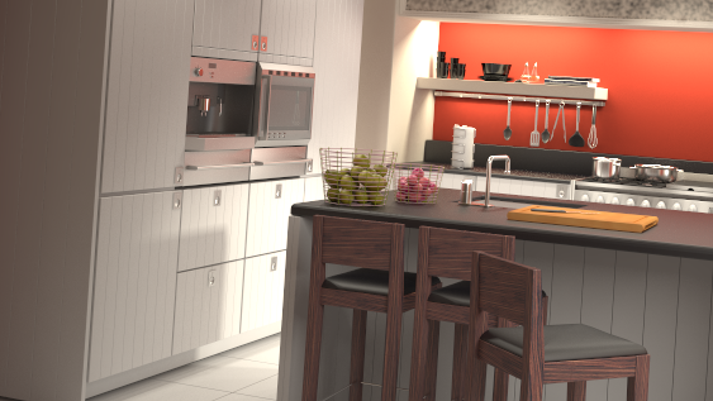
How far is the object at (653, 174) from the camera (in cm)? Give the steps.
Opposite edges: (631, 167), (680, 172)
True size ≈ 34.5 cm
Size in the image = √((680 - 631)² + (172 - 167)²) = 49 px
Focal length ≈ 1120 px
Depth = focal length × true size / size in the image = 1120 × 34.5 / 49 = 788.6 cm
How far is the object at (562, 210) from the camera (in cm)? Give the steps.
Opposite edges: (529, 209), (595, 211)
True size ≈ 28.1 cm
Size in the image = √((595 - 529)² + (211 - 209)²) = 66 px
Depth = focal length × true size / size in the image = 1120 × 28.1 / 66 = 476.8 cm
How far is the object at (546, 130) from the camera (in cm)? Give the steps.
Opposite edges: (546, 101), (546, 143)
True size ≈ 31.5 cm
Size in the image = 143 - 101 = 42 px
Depth = focal length × true size / size in the image = 1120 × 31.5 / 42 = 840.0 cm
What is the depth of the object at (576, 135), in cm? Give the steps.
Opposite edges: (577, 105), (582, 147)
True size ≈ 31.6 cm
Size in the image = √((582 - 577)² + (147 - 105)²) = 42 px
Depth = focal length × true size / size in the image = 1120 × 31.6 / 42 = 842.7 cm
